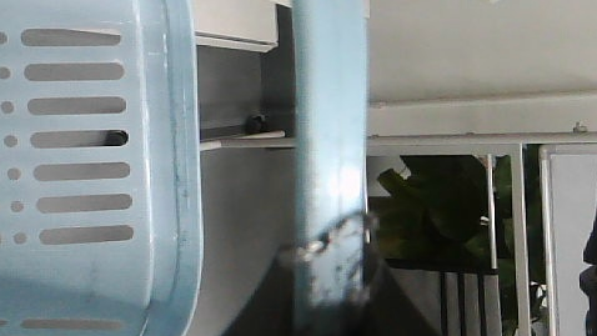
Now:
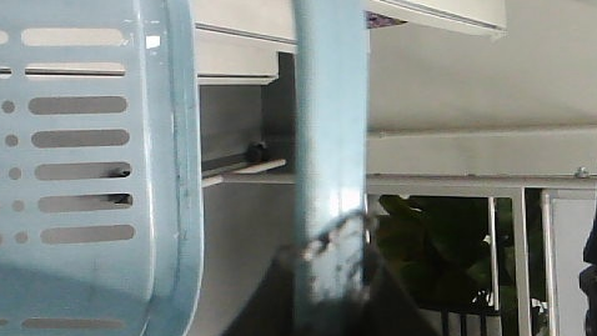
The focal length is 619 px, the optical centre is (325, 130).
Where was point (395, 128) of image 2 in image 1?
[395, 98]
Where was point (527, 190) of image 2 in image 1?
[526, 147]
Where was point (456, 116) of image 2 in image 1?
[455, 85]
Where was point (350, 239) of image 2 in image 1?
moved
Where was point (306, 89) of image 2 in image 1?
moved
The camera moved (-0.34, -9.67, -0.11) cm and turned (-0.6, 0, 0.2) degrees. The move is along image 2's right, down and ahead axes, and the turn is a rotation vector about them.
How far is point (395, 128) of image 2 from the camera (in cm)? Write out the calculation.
Same point in image 1: (395, 98)
Lens distortion: small
With the camera's turn undone = (395, 98) rotated by (0.6, 0, -0.2) degrees = (395, 91)
Shift in y = 91 − 128 = -37 px
Pixels from centre = 91 − 130 = -39 px
Depth = (focal length × move down − pixels from centre × move ahead) ÷ shift = (619 × (-9.67) − (-39) × (-0.11)) ÷ (-37) = (-5985.73 − 4.29) ÷ (-37) = -5990.02 ÷ (-37) = 161.9 cm
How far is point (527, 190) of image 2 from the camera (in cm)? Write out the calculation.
Same point in image 1: (526, 147)
Lens distortion: small
With the camera's turn undone = (526, 147) rotated by (0.6, 0, -0.2) degrees = (526, 140)
Shift in y = 140 − 190 = -50 px
Pixels from centre = 140 − 130 = 10 px
Depth = (focal length × move down − pixels from centre × move ahead) ÷ shift = (619 × (-9.67) − 10 × (-0.11)) ÷ (-50) = (-5985.73 − (-1.1)) ÷ (-50) = -5984.63 ÷ (-50) = 119.7 cm
